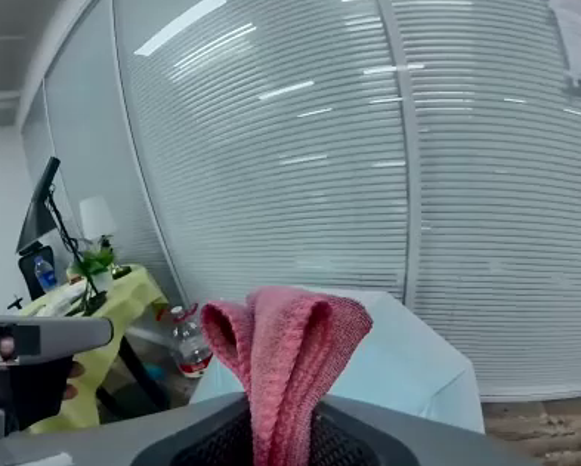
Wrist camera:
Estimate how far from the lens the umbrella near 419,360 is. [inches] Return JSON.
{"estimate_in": 18.0}
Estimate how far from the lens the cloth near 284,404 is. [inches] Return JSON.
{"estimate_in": 2.7}
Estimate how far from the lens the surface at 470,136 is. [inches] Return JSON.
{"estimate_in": 22.1}
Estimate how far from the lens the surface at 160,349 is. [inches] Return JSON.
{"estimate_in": 58.7}
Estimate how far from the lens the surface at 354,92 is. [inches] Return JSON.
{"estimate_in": 25.3}
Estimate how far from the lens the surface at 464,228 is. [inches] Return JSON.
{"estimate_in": 25.1}
